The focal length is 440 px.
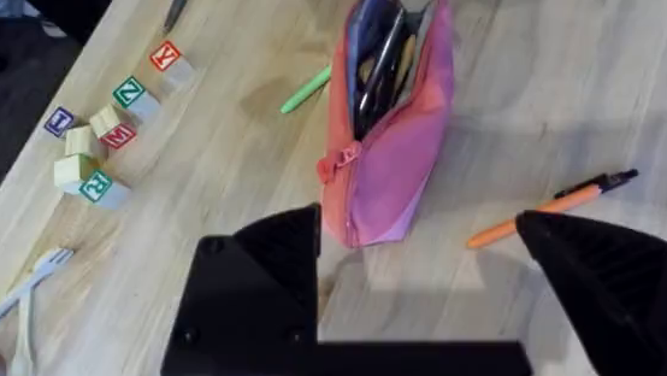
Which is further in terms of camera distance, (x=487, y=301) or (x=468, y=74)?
(x=468, y=74)

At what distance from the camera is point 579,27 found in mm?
421

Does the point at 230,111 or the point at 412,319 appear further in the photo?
the point at 230,111

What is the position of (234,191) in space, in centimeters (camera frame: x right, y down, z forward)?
(-9.9, 0.3, 43.5)

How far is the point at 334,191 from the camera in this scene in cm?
34.4

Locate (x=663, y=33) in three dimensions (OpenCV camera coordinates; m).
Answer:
(0.297, -0.139, 0.405)

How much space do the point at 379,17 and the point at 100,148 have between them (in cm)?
32.0

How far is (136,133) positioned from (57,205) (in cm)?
11.7

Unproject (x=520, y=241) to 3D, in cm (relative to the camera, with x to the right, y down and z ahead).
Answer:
(15.6, 4.5, 37.1)

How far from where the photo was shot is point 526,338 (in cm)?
34.7

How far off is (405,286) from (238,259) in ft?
0.88

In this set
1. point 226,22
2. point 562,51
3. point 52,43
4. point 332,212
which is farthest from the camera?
point 52,43

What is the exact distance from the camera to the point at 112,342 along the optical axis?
41.0 cm

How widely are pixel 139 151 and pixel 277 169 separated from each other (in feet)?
0.53

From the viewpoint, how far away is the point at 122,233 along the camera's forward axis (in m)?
0.45

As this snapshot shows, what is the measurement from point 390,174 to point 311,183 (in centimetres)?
10.7

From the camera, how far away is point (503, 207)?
0.38 m

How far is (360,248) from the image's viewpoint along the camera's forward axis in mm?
393

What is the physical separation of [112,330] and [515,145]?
1.357 ft

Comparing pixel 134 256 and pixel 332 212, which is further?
pixel 134 256

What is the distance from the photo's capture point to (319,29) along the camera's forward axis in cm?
47.5

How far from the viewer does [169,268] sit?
0.42 meters

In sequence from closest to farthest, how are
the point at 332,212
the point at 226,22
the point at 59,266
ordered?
1. the point at 332,212
2. the point at 59,266
3. the point at 226,22
